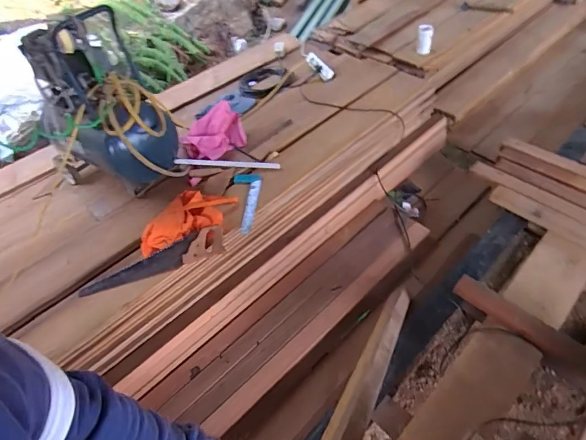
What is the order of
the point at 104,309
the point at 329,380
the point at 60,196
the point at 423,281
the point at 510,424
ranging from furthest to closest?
1. the point at 60,196
2. the point at 423,281
3. the point at 329,380
4. the point at 104,309
5. the point at 510,424

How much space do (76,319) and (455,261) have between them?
1.38 m

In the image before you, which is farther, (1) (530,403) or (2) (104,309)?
(1) (530,403)

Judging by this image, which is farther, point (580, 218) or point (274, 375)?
point (580, 218)

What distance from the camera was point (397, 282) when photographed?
1560mm

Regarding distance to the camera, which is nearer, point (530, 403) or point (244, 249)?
point (244, 249)

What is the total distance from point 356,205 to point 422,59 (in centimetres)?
107.1

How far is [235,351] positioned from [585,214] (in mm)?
1497

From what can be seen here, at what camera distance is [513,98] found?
2256mm

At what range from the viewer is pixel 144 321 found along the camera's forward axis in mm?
1314

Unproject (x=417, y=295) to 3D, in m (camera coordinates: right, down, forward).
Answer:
(0.463, 0.282, 1.481)

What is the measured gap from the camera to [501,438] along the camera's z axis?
1.08 metres

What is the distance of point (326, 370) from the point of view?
1.41m

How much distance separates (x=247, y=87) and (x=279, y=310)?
118.7 cm

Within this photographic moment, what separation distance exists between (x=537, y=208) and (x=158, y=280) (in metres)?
1.49

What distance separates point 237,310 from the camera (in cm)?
149.6

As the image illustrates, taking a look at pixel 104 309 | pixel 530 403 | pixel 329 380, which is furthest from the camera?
pixel 530 403

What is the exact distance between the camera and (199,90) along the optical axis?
2.20 m

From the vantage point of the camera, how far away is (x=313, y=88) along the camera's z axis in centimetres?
203.2

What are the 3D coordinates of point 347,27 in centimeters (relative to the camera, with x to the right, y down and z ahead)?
(34.1, -121.2, 249.8)

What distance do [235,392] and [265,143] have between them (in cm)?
98.4

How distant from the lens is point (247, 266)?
4.973 ft

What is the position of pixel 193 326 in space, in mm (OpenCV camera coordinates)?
(-361, 387, 1441)
